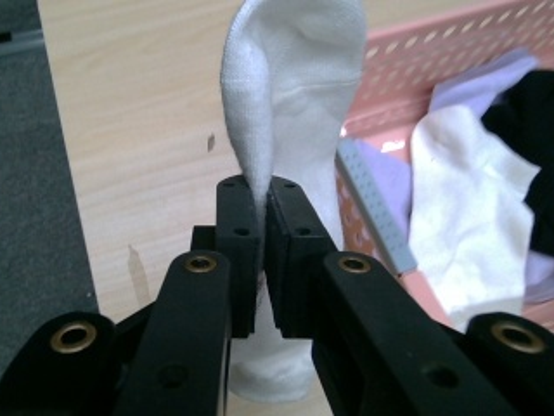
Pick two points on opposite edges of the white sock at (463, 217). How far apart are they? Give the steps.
True span ≈ 7.8 cm
Edges: (413, 217), (532, 219)
Apparent span = sqrt((532 - 413)^2 + (219 - 217)^2) = 119 px
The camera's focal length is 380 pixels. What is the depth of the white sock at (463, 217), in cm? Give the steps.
Depth = focal length * true span / apparent span = 380 * 7.8 / 119 = 24.9 cm
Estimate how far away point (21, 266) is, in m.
0.920
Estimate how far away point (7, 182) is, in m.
0.998
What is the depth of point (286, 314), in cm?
8.7
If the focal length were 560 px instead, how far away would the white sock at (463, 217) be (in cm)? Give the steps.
Depth = focal length * true span / apparent span = 560 * 7.8 / 119 = 36.7 cm
